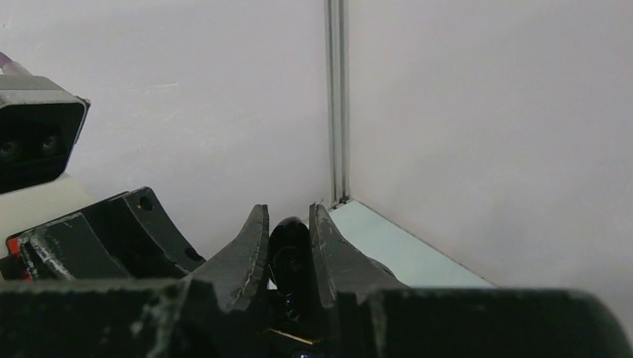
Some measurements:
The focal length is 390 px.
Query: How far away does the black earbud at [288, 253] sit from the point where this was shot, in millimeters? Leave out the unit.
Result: 136
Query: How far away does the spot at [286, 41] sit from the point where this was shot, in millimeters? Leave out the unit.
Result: 683
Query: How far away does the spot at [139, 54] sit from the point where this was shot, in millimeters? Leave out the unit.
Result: 541
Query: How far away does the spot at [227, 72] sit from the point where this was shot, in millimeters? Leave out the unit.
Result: 637
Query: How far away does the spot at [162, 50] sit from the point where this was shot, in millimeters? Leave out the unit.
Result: 558
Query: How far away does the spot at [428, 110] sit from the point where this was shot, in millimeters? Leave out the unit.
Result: 646
